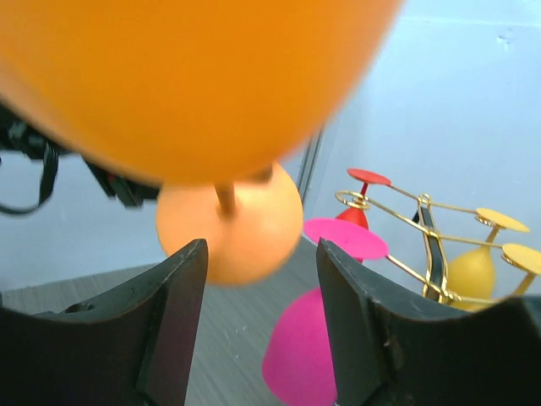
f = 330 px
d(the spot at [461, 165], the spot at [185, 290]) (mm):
698
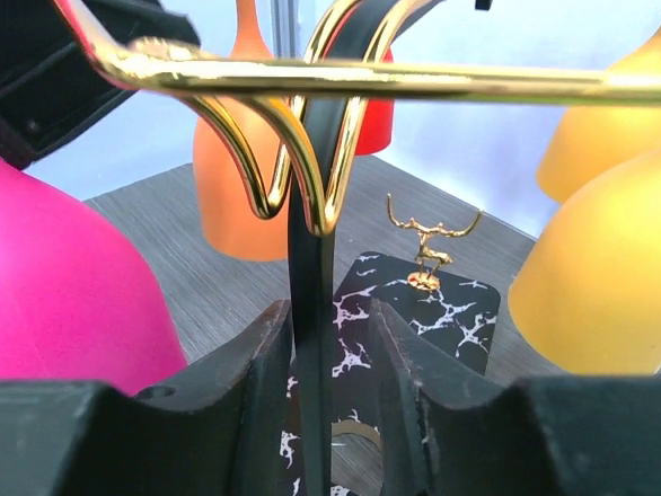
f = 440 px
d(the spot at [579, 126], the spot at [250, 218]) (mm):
226
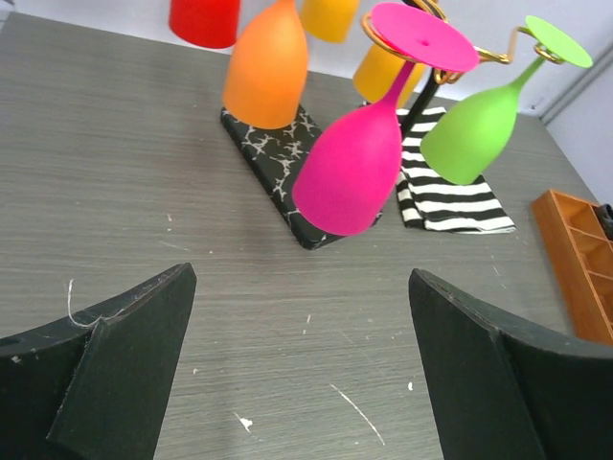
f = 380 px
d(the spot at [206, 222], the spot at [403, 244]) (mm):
279
